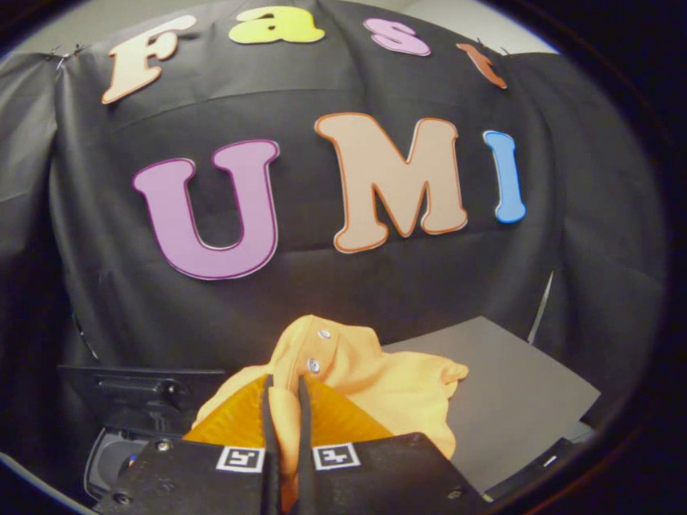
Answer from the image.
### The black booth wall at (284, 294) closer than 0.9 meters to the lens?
Yes.

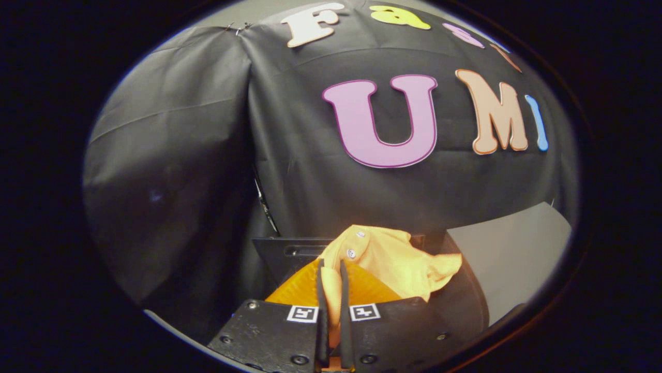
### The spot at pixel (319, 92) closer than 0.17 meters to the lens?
No.

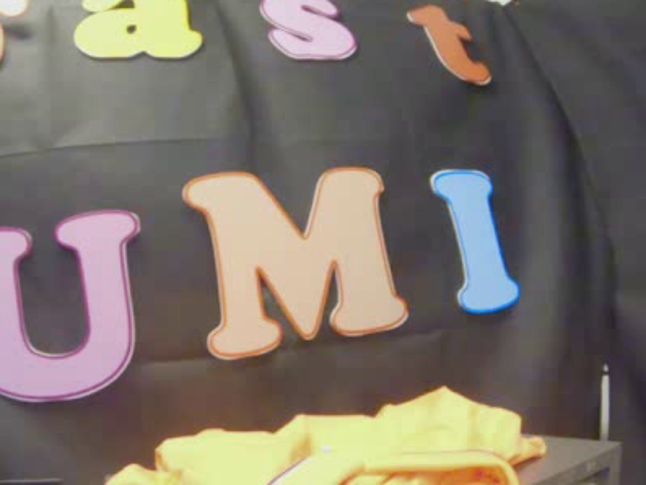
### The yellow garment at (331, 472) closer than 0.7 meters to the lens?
Yes.

